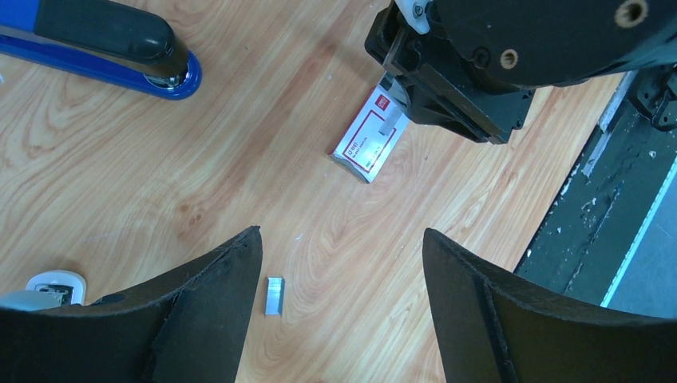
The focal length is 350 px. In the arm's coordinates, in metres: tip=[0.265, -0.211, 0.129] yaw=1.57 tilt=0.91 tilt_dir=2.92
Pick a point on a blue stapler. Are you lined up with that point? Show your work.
Blue stapler: at (104, 48)
Spot straight below the gripper: (299, 214)
Error right in the image ≈ -0.110 m
Error up in the image ≈ 0.089 m
Image right, in the arm's axes = (cos(yaw), sin(yaw)) = (cos(1.57), sin(1.57)) = (0.001, 1.000)
Image up, in the arm's axes = (-sin(yaw), cos(yaw)) = (-1.000, 0.001)
Move = error right × image right + error up × image up = -0.110 × (0.001, 1.000) + 0.089 × (-1.000, 0.001) = (-0.089, -0.110) m
New position = tip + move = (0.265, -0.211) + (-0.089, -0.110) = (0.176, -0.321) m
Distance to move = √((-0.089)² + (-0.110)²) = 0.141 m
Lined up (within 0.02 m)? 0.141 ≥ 0.02, so no
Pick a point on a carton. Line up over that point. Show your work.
Carton: at (369, 142)
Spot straight below the gripper: (299, 214)
Error right in the image ≈ 0.052 m
Error up in the image ≈ 0.057 m
Image right, in the arm's axes = (cos(yaw), sin(yaw)) = (cos(1.57), sin(1.57)) = (0.001, 1.000)
Image up, in the arm's axes = (-sin(yaw), cos(yaw)) = (-1.000, 0.001)
Move = error right × image right + error up × image up = 0.052 × (0.001, 1.000) + 0.057 × (-1.000, 0.001) = (-0.057, 0.052) m
New position = tip + move = (0.265, -0.211) + (-0.057, 0.052) = (0.208, -0.159) m
Distance to move = √((-0.057)² + 0.052²) = 0.077 m
Lined up before the move (within 0.02 m)? 0.077 ≥ 0.02, so no
